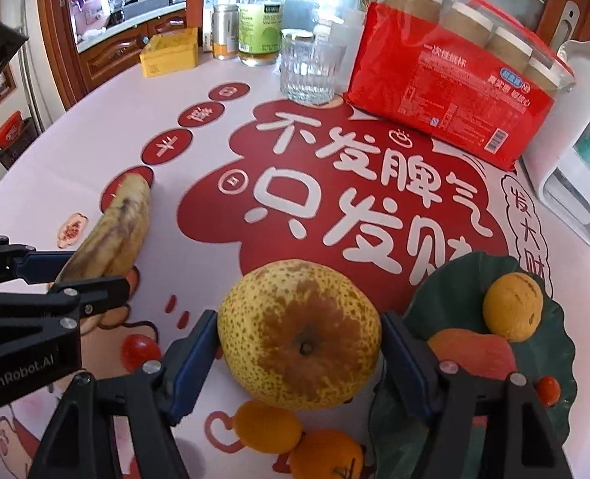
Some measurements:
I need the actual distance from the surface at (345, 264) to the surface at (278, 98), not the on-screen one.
Roughly 24.2 centimetres.

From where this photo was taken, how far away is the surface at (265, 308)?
Roughly 8.8 centimetres.

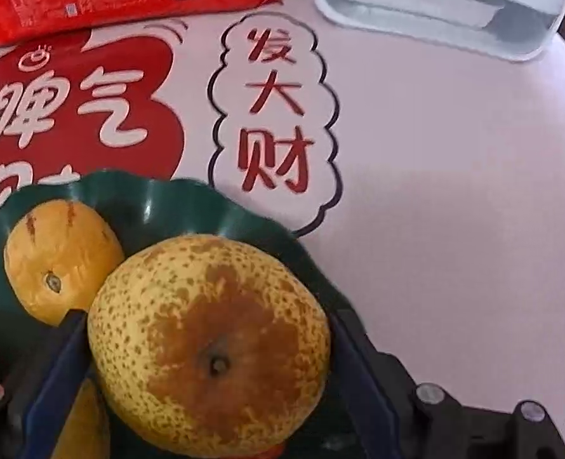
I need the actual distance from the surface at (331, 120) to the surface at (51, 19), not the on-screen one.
Roughly 25.5 centimetres.

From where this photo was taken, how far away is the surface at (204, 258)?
Roughly 9.7 centimetres.

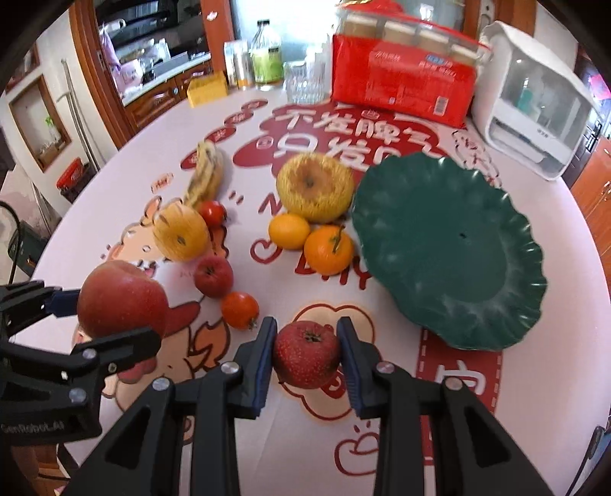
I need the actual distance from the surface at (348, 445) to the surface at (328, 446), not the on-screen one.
Roughly 1.5 centimetres.

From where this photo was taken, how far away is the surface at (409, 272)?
Roughly 18.2 centimetres.

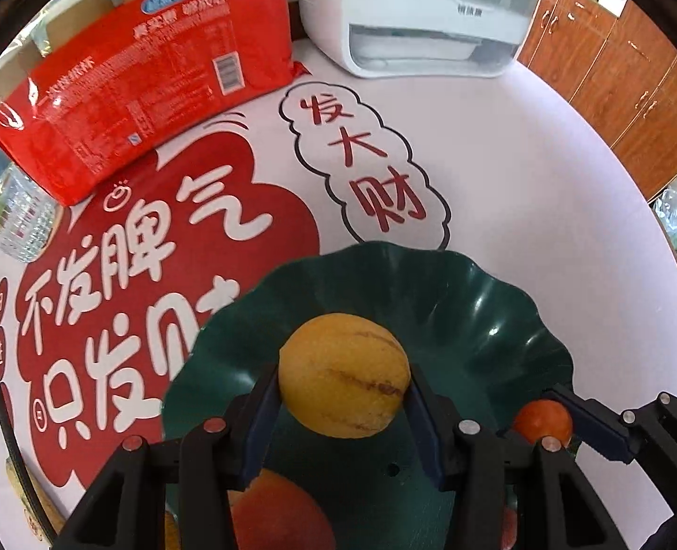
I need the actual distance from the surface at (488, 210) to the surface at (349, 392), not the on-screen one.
Roughly 17.6 centimetres.

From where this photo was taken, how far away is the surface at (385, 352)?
Roughly 9.5 centimetres.

